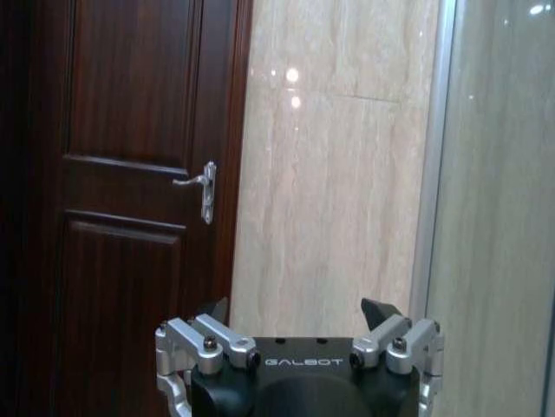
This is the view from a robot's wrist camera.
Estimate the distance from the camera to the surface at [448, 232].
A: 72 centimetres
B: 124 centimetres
A
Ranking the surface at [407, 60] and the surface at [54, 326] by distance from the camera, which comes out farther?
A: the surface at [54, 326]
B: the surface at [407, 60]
A
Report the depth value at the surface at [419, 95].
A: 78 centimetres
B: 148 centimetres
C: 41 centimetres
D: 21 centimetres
A
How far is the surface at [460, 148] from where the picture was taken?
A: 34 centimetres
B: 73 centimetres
B
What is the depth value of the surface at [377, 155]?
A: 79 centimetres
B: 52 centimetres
A
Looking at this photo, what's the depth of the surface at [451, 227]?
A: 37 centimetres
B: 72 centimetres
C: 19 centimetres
B
